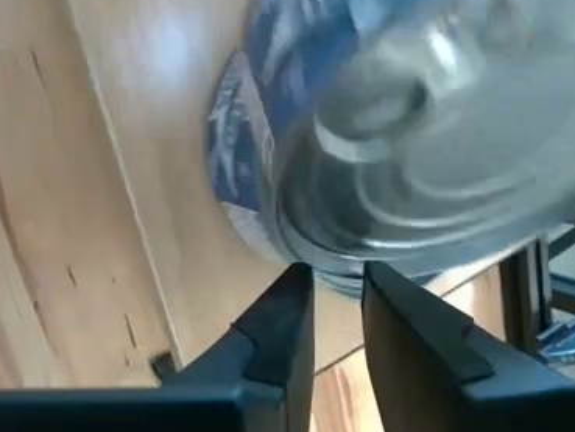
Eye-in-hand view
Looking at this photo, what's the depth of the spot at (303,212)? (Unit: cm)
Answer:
That's 11.4cm.
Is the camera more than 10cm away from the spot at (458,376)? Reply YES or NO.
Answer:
NO
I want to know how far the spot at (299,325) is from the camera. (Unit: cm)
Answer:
I'd estimate 7.5cm.
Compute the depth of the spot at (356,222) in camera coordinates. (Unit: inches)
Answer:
That's 4.7in.
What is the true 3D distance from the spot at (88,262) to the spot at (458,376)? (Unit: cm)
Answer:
Estimated: 14.3cm.
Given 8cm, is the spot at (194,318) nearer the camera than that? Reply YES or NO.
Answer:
NO
